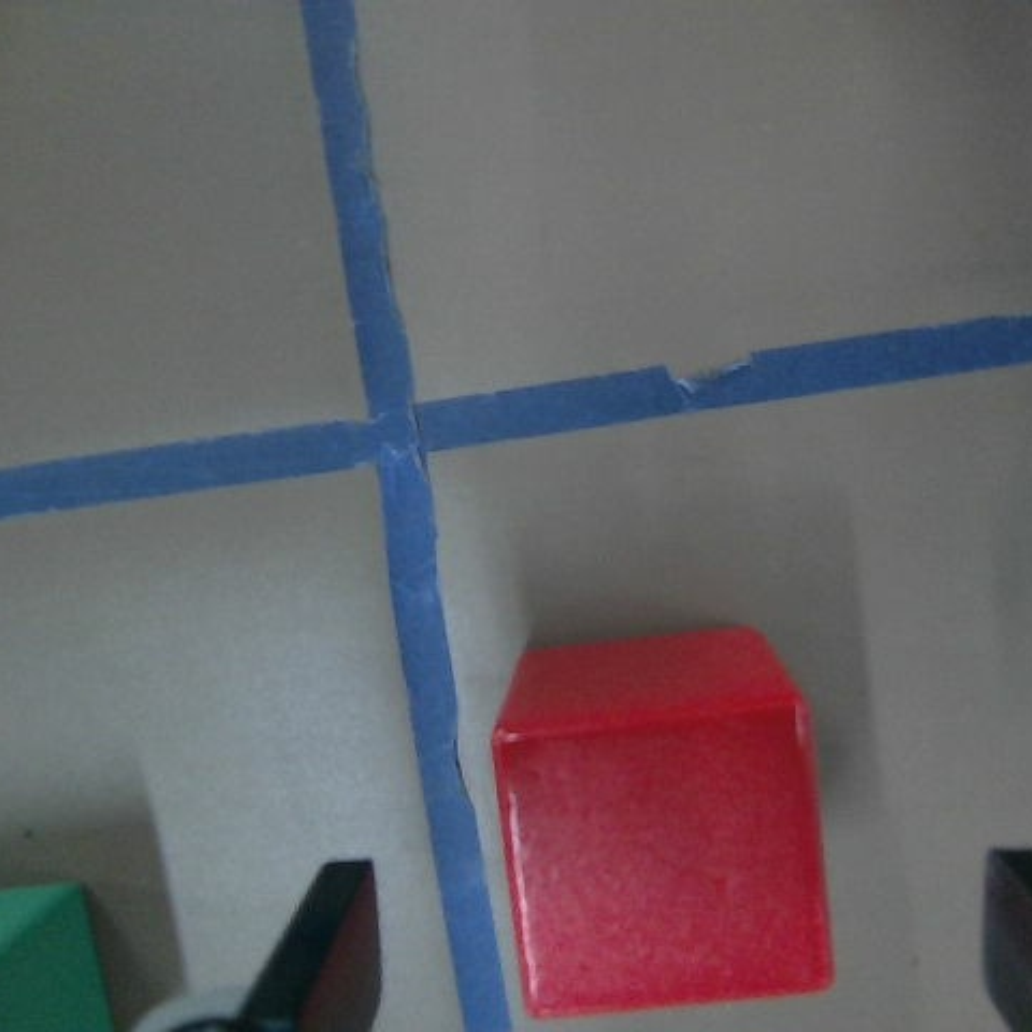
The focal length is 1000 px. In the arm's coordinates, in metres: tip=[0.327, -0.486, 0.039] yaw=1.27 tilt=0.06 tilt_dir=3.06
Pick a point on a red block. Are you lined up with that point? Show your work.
Red block: pixel (654, 764)
Spot straight below the gripper: (673, 876)
Offset right in the image ≈ -0.003 m
Offset up in the image ≈ 0.020 m
Image right, in the arm's axes = (cos(yaw), sin(yaw)) = (cos(1.27), sin(1.27)) = (0.296, 0.955)
Image up, in the arm's axes = (-sin(yaw), cos(yaw)) = (-0.955, 0.296)
Move = offset right · image right + offset up · image up = -0.003 · (0.296, 0.955) + 0.020 · (-0.955, 0.296) = (-0.020, 0.003) m
New position = tip + move = (0.327, -0.486) + (-0.020, 0.003) = (0.307, -0.483) m
Distance to move = √((-0.020)² + 0.003²) = 0.02022 m
Lined up (within 0.02 m)? 0.02022 ≥ 0.02, so no
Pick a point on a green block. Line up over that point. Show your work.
Green block: pixel (1, 962)
Spot straight below the gripper: (673, 876)
Offset right in the image ≈ -0.120 m
Offset up in the image ≈ -0.021 m
Image right, in the arm's axes = (cos(yaw), sin(yaw)) = (cos(1.27), sin(1.27)) = (0.296, 0.955)
Image up, in the arm's axes = (-sin(yaw), cos(yaw)) = (-0.955, 0.296)
Move = offset right · image right + offset up · image up = -0.120 · (0.296, 0.955) + (-0.021) · (-0.955, 0.296) = (-0.015, -0.121) m
New position = tip + move = (0.327, -0.486) + (-0.015, -0.121) = (0.312, -0.607) m
Distance to move = √((-0.015)² + (-0.121)²) = 0.122 m
Lined up before moving (within 0.02 m)? 0.122 ≥ 0.02, so no
